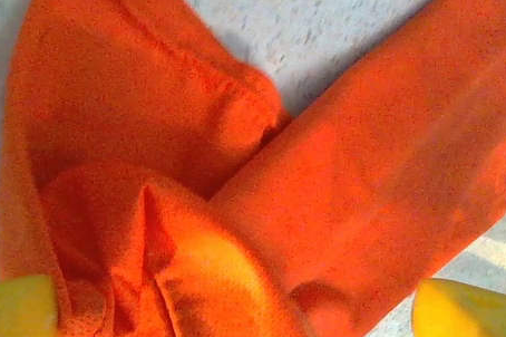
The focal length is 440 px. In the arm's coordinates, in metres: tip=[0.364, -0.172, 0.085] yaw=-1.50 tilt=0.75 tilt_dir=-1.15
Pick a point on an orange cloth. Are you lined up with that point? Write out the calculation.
Orange cloth: at (134, 119)
Going straight down, the gripper lands at: (143, 238)
Offset right in the image ≈ 0.016 m (measured parallel to the ground, though from here the point appears left of the landing spot)
Offset up in the image ≈ 0.028 m
Image right, in the arm's axes = (cos(yaw), sin(yaw)) = (cos(-1.50), sin(-1.50)) = (0.071, -0.997)
Image up, in the arm's axes = (-sin(yaw), cos(yaw)) = (0.997, 0.071)
Move = offset right * image right + offset up * image up = 0.016 * (0.071, -0.997) + 0.028 * (0.997, 0.071) = (0.029, -0.014) m
Target = tip + move = (0.364, -0.172) + (0.029, -0.014) = (0.393, -0.186) m
Length of the move = sqrt(0.029^2 + (-0.014)^2) = 0.032 m
Lined up (within 0.02 m)? 0.032 >= 0.02, so no
